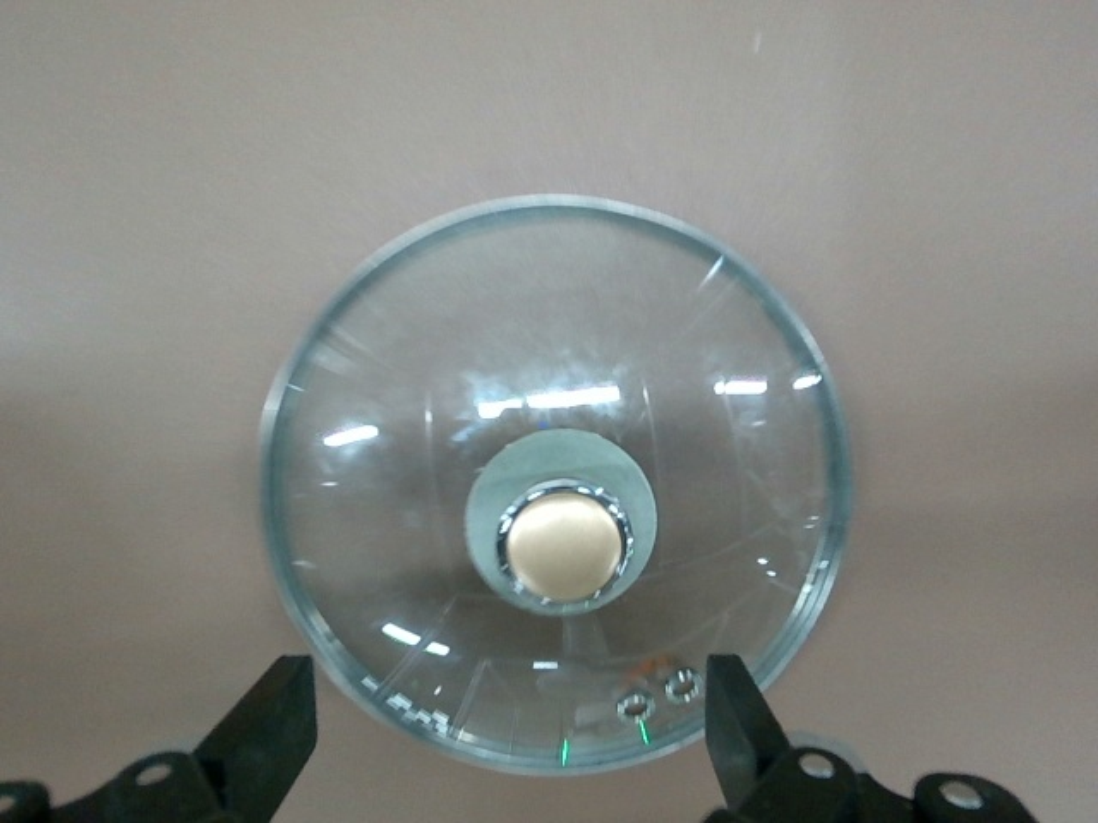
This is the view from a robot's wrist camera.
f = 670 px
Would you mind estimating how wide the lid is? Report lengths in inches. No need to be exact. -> 10 inches
